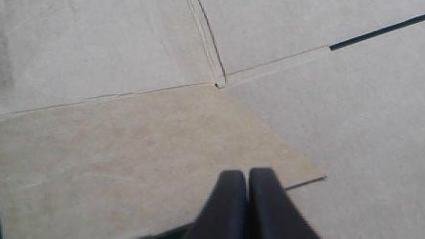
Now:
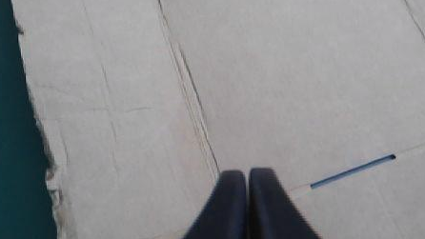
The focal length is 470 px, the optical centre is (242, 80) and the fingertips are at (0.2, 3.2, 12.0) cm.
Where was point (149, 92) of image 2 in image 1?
out of view
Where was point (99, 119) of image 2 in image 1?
out of view
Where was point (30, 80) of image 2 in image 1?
out of view
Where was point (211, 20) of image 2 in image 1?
out of view
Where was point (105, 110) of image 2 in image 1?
out of view
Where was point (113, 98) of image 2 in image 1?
out of view
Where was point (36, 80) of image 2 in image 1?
out of view
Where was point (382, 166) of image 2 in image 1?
[424, 24]
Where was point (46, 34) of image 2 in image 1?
out of view
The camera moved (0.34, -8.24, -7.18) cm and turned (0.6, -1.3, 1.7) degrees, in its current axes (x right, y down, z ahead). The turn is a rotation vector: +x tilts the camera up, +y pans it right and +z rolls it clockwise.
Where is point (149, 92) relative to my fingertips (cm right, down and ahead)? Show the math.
Same point in image 1: out of view, so can't triangulate
Depth ≈ 32.0 cm
Right of the camera = (x - centre x) * depth / focal length = (149 - 242) * 32.0 / 470 = -6.3 cm
Down from the camera = (y - centre y) * depth / focal length = (92 - 80) * 32.0 / 470 = 0.8 cm
From the fingertips = (right, down, depth) - fingertips = (-6.3, 0.8, 32.0) - (0.2, 3.2, 12.0) = (-6.5, -2.4, 20.0) cm
Between the fingers? no
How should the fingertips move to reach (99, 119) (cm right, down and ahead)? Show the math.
Same point in image 1: out of view, so can't triangulate
Depth ≈ 30.7 cm
Right of the camera = (x - centre x) * depth / focal length = (99 - 242) * 30.7 / 470 = -9.3 cm
Down from the camera = (y - centre y) * depth / focal length = (119 - 80) * 30.7 / 470 = 2.5 cm
From the fingertips = (right, down, depth) - fingertips = (-9.3, 2.5, 30.7) - (0.2, 3.2, 12.0) = (-9.5, -0.7, 18.7) cm
Between the fingers? no
